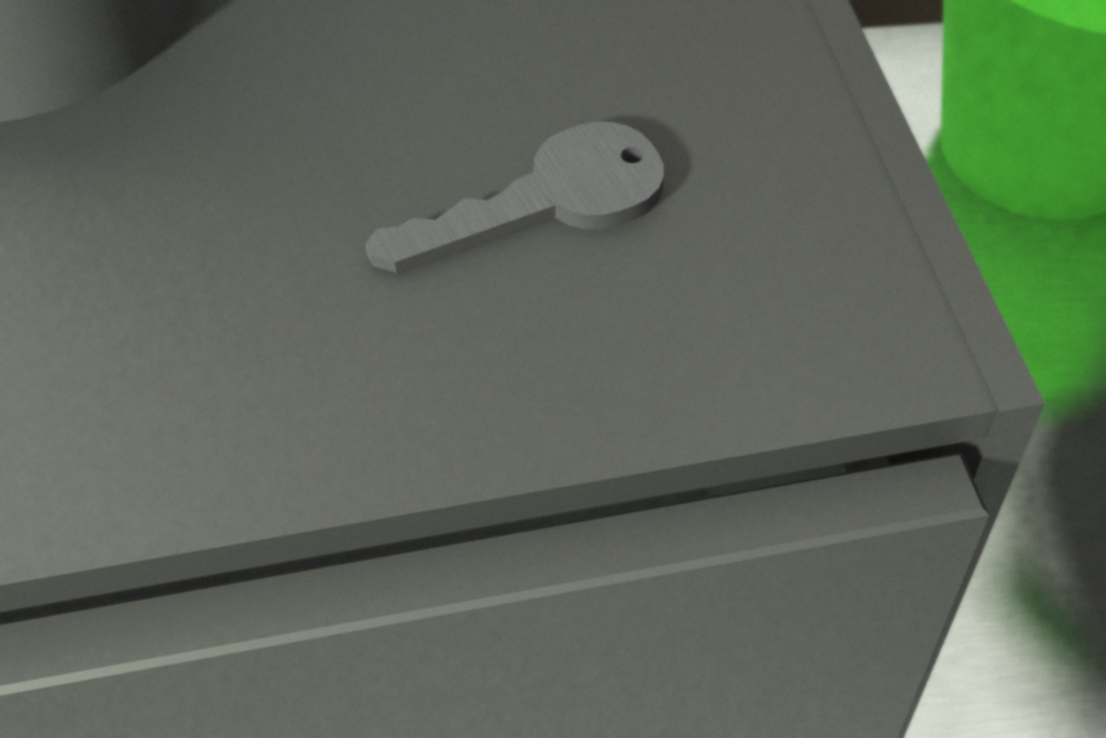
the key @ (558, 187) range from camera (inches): 10.0
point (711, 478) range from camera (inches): 8.9
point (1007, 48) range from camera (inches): 23.9
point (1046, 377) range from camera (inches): 24.8
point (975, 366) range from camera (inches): 9.2
